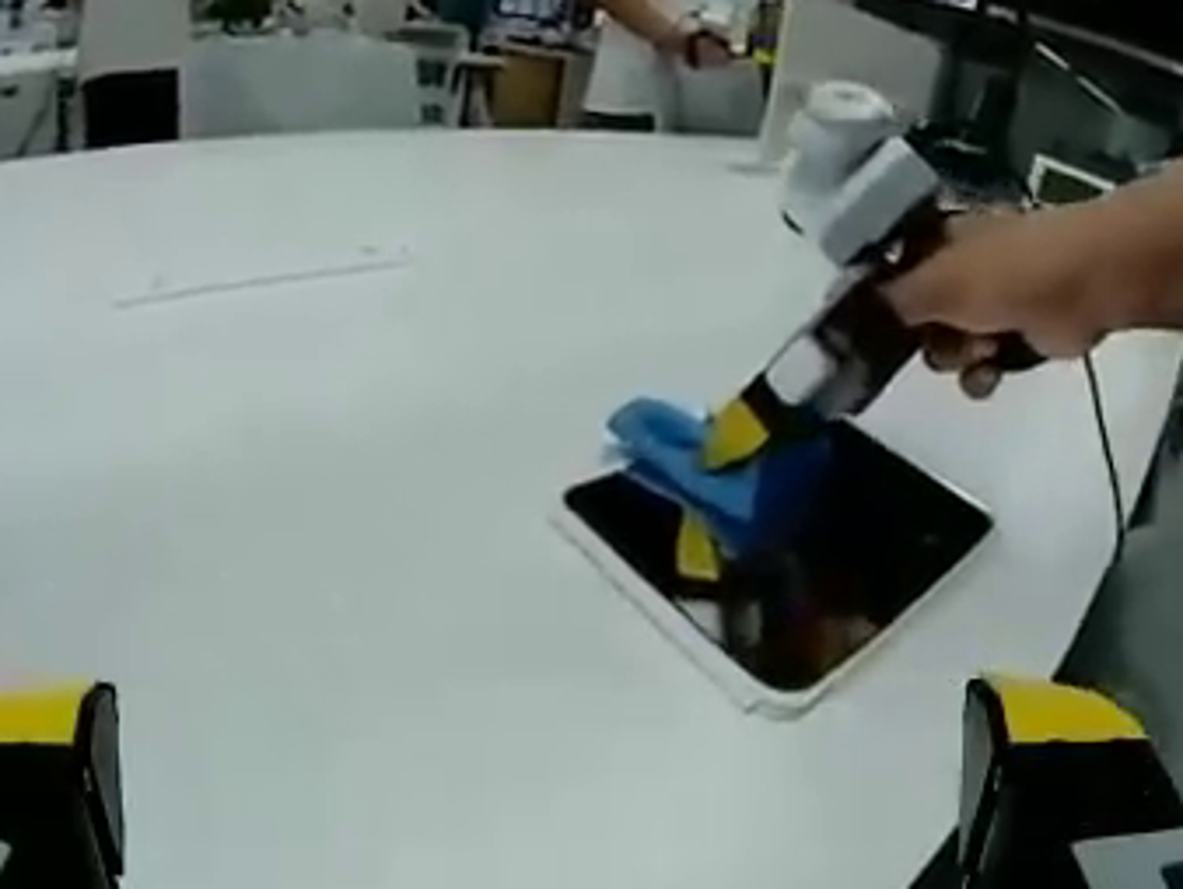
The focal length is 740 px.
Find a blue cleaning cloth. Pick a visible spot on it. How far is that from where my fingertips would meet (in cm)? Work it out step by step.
Where the fingertips would meet: at (514, 681), depth ≈ 12.4 cm
Blue cleaning cloth: at (754, 502), depth ≈ 34.9 cm
Ahead = object depth − fingertip depth = 34.9 − 12.4 = 22.5 cm
Right of the fingertips ≈ 11.2 cm
Down from the fingertips ≈ 0.2 cm
Total distance = √(ahead² + right² + down²) = √(22.5² + 11.2² + 0.2²) = 25.1 cm
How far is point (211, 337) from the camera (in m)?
0.51
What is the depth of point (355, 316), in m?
0.57
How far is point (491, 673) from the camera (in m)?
0.28
